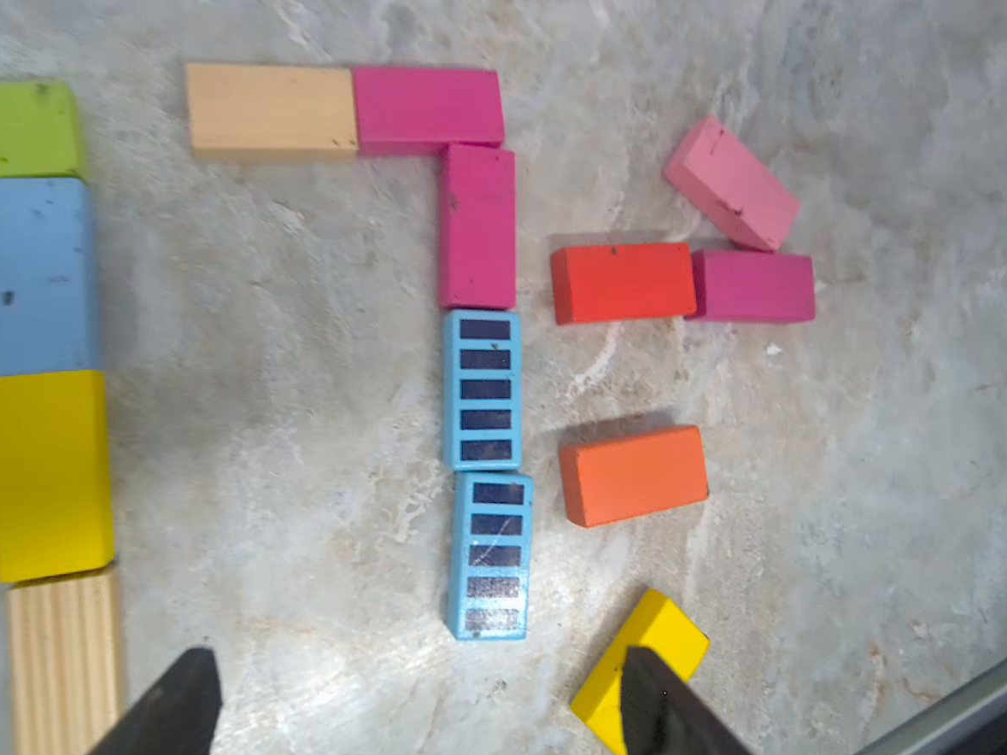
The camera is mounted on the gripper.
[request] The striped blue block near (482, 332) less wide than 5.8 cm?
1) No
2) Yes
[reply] 2)
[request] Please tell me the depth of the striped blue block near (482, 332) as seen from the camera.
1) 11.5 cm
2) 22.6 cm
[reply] 2)
